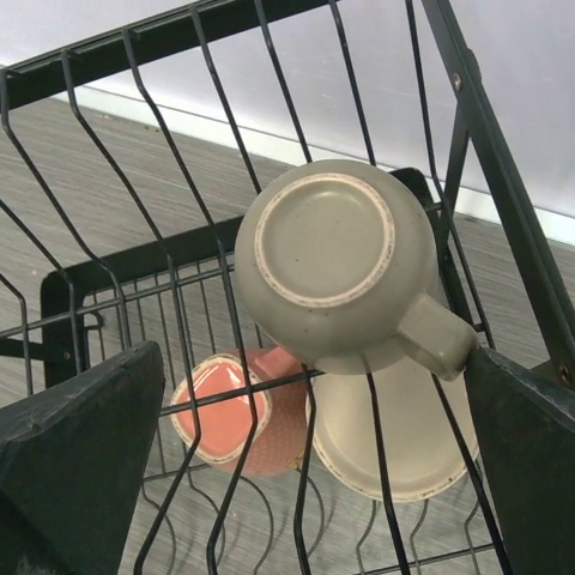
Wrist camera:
**Question:** If you ran a tape measure from the lens to each object, which of the pink mug @ [225, 416] or the beige-grey mug @ [334, 248] would give the larger reading?
**Answer:** the pink mug

**Question:** If a radar at the camera scanned the scene, which of the pink mug @ [225, 416] or the handle @ [436, 334] would give the longer echo delay?
**Answer:** the pink mug

**Question:** Would turning the camera left swing it away from or toward the handle @ [436, 334]?
**Answer:** away from

**Question:** Suppose I mirror this picture across its vertical axis. Would the handle @ [436, 334] then appear on the right or left?
**Answer:** left

**Question:** If I put my fingers on the right side of the beige-grey mug @ [334, 248], from the camera's view, are they between the beige-grey mug @ [334, 248] and the pink mug @ [225, 416]?
**Answer:** no

**Question:** If the two objects switched spots, which would shift left in the camera's view, the beige-grey mug @ [334, 248] or the pink mug @ [225, 416]?
**Answer:** the beige-grey mug

